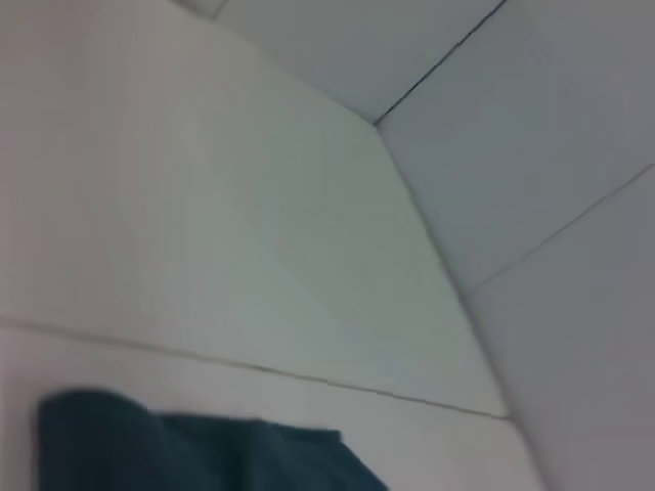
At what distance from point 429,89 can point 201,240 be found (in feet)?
2.10

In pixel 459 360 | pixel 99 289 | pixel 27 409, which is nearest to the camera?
pixel 27 409

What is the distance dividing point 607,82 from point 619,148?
0.10m

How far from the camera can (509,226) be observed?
88.9cm

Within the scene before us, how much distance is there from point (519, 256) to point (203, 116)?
1.538 feet

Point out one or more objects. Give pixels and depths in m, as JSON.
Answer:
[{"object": "shirt", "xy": [185, 454], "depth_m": 0.392}]

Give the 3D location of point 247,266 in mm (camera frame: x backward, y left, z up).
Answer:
(-574, 68, -16)

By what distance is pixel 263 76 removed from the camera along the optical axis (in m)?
0.91

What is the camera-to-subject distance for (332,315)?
626 mm

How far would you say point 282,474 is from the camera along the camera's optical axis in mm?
445

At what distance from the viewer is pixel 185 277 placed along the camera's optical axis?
50.3 cm

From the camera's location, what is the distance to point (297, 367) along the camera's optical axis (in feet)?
1.75

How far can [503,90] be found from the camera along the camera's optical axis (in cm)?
94.5

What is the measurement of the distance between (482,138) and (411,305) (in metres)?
0.33

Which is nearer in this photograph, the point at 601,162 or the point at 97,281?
the point at 97,281

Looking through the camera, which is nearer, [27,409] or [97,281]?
[27,409]

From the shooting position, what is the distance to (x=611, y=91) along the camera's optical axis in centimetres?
82.0

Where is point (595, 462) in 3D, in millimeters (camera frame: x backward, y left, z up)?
(-742, -323, -252)
